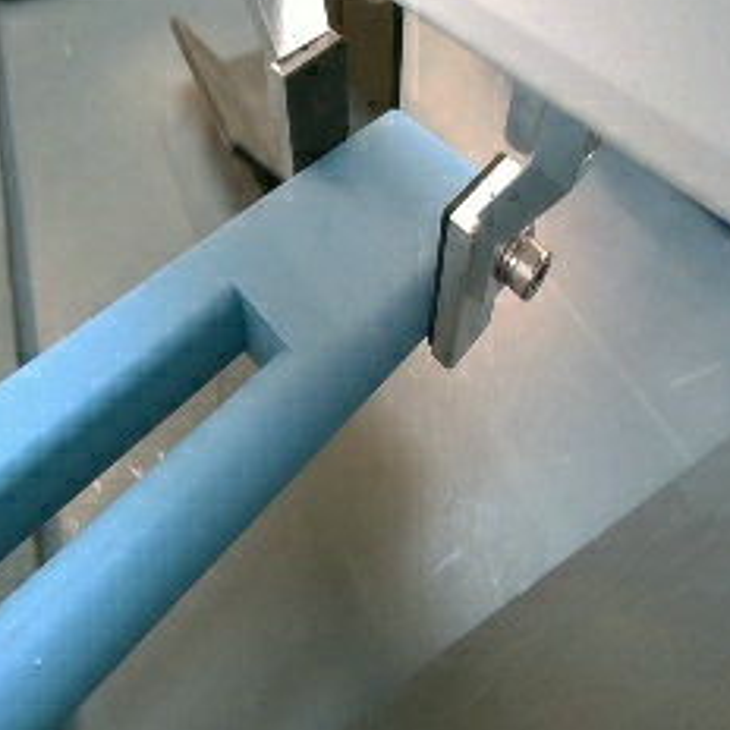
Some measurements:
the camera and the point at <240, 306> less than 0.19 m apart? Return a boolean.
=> true
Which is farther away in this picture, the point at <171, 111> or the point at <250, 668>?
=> point at <171, 111>
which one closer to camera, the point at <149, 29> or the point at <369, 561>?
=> point at <369, 561>
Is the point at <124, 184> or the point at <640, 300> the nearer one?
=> point at <640, 300>
